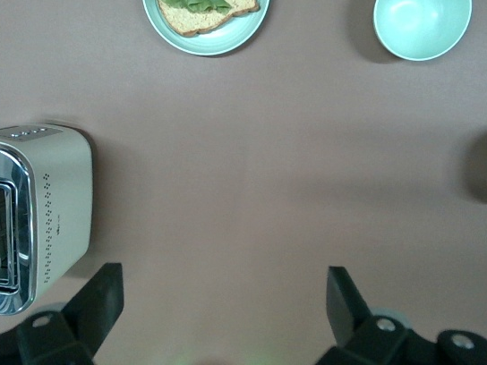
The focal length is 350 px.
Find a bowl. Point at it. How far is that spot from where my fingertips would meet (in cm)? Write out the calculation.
Where the fingertips would meet: at (225, 285), depth: about 16.4 cm
Bowl: at (422, 9), depth: about 52.9 cm
Forward = object depth - fingertip depth = 52.9 - 16.4 = 36.5 cm
Right of the fingertips: about 27.9 cm
Down from the fingertips: about -28.5 cm
Total distance = sqrt(forward^2 + right^2 + down^2) = sqrt(36.5^2 + 27.9^2 + (-28.5)^2) = 54.1 cm
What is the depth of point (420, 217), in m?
0.601
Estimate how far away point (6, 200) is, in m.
0.457
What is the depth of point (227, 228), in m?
0.627
